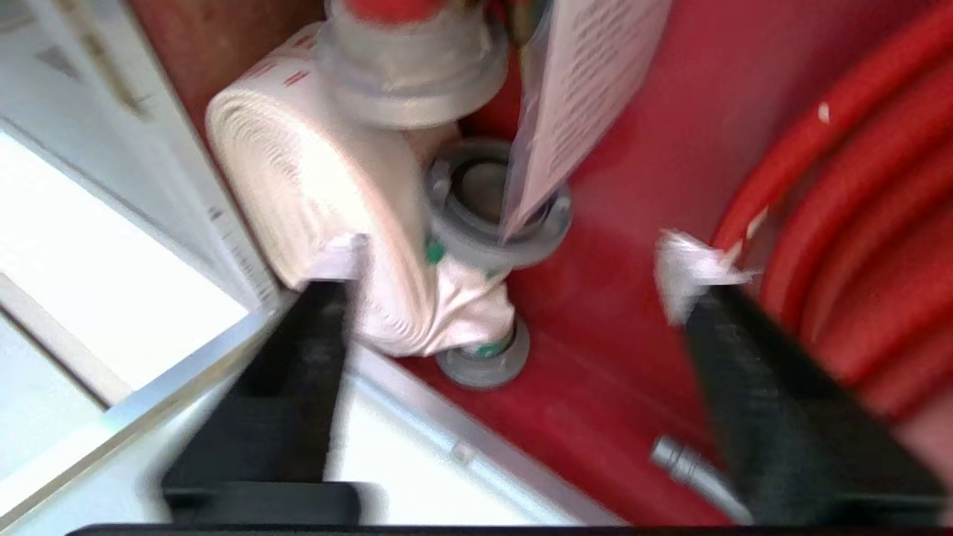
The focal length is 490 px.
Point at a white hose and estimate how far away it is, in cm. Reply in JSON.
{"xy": [325, 177], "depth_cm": 33.2}
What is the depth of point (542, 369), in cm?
54.5
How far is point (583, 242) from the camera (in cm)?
40.8
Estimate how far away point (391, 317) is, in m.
0.453
